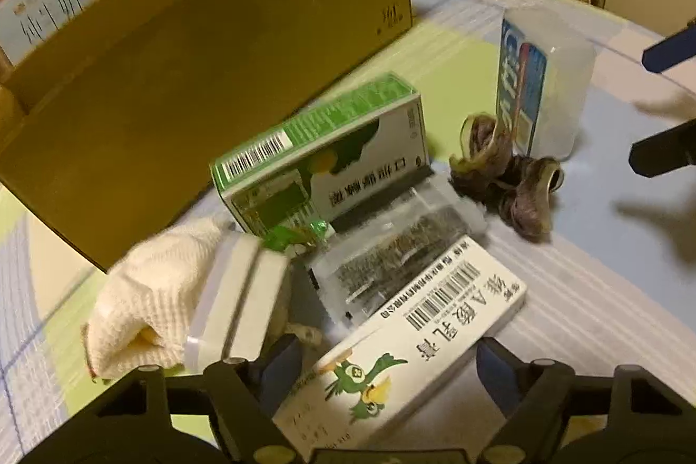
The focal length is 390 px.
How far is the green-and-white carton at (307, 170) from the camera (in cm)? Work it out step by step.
Real span ≈ 11.3 cm
Endpoints: (232, 213), (421, 107)
Span in the image = √((421 - 232)² + (213 - 107)²) = 217 px
Depth = focal length · real span / span in the image = 390 · 11.3 / 217 = 20.3 cm
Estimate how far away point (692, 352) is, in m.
0.156
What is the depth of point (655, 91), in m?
0.257
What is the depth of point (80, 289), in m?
0.226
